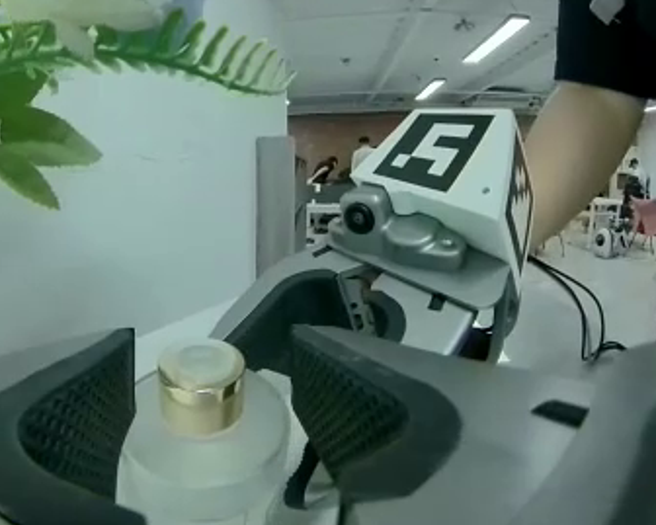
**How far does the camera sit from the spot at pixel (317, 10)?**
approx. 2525 millimeters

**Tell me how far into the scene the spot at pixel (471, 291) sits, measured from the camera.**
approx. 133 millimeters

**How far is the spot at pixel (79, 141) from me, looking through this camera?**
approx. 82 millimeters

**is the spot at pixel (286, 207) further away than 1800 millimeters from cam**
no

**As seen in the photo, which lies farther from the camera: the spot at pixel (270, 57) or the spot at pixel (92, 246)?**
the spot at pixel (92, 246)

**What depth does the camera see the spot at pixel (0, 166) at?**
approx. 44 millimeters

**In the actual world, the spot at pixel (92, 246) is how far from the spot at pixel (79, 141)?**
approx. 222 millimeters

